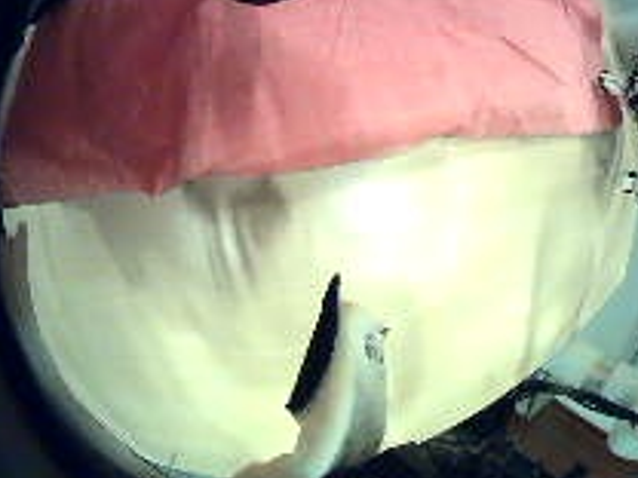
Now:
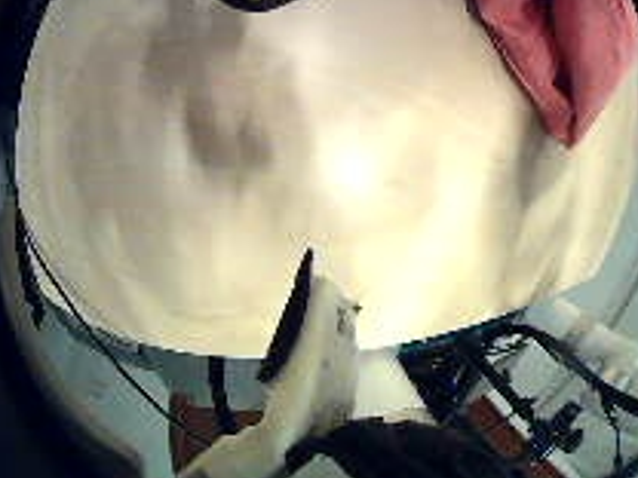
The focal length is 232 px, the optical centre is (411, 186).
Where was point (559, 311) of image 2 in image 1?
[577, 359]
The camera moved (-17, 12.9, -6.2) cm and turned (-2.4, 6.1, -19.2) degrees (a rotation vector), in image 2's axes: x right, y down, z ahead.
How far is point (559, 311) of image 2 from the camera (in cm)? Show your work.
Same point in image 1: (577, 359)
Lens distortion: too large to triangulate
Estimated depth ≈ 42.3 cm
